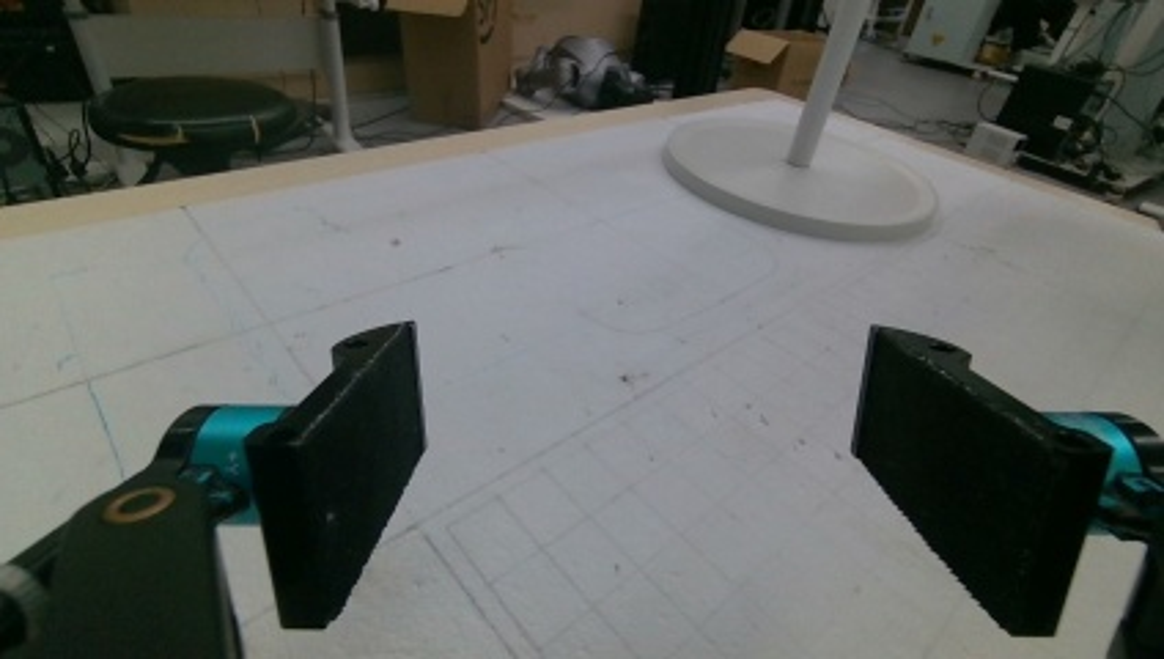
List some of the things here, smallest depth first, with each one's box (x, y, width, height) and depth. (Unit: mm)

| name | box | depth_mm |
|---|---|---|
| white round stand | [664, 118, 275, 124] | 438 |
| black stool | [88, 77, 228, 104] | 961 |
| cardboard box | [387, 0, 126, 129] | 2222 |
| cardboard box | [728, 30, 98, 69] | 2676 |

